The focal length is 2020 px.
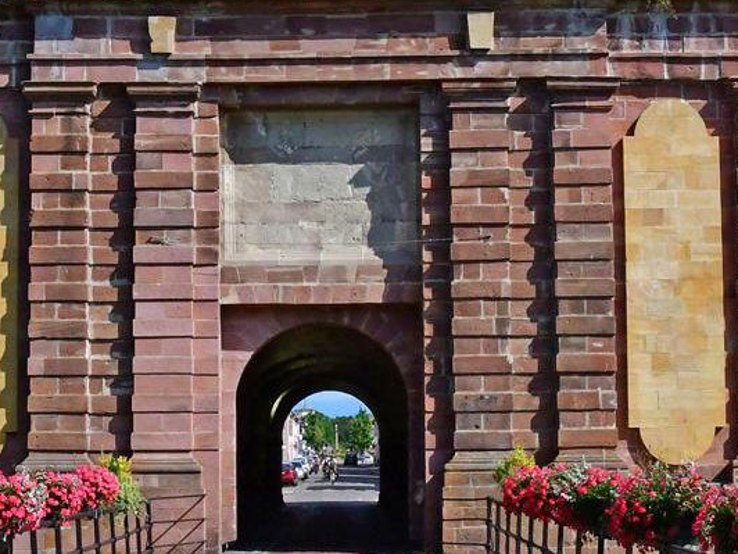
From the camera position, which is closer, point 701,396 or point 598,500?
point 598,500

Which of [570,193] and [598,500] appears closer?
[598,500]

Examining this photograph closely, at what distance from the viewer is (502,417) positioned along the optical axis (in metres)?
25.2

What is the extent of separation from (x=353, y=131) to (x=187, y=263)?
9.09 ft

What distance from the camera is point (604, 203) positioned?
83.7 ft

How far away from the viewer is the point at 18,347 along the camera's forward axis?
83.4 ft

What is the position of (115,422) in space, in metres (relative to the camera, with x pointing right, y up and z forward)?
(-3.17, -1.82, 25.30)

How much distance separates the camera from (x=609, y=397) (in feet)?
82.9

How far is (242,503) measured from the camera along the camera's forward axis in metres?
31.5

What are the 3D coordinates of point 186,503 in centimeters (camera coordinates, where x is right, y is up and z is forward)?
(-225, -278, 2491)

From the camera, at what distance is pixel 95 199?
83.6 ft

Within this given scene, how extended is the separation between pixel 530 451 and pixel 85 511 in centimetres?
729

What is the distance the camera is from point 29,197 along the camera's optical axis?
83.5ft

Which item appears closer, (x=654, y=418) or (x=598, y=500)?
(x=598, y=500)

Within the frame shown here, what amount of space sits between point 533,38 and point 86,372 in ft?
22.9

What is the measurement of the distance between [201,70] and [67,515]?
8.47 metres

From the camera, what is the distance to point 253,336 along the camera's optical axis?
25838 millimetres

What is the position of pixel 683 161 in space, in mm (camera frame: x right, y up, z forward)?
(3971, 1460, 25717)

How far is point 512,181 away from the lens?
25.5 meters

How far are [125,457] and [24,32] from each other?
18.2ft

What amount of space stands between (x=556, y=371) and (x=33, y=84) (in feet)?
24.5
